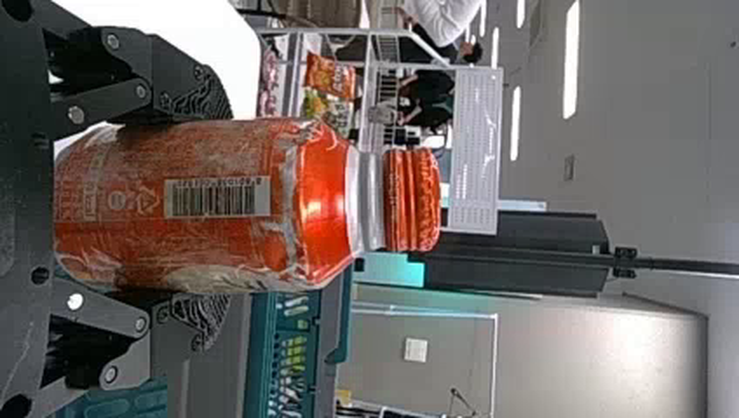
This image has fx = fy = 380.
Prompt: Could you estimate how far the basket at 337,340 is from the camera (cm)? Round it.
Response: 51 cm

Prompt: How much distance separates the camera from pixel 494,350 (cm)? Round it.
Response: 203 cm

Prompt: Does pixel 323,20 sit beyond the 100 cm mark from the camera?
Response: Yes

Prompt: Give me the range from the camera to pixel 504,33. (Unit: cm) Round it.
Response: 702 cm

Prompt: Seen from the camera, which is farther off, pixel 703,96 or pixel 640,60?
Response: Pixel 640,60

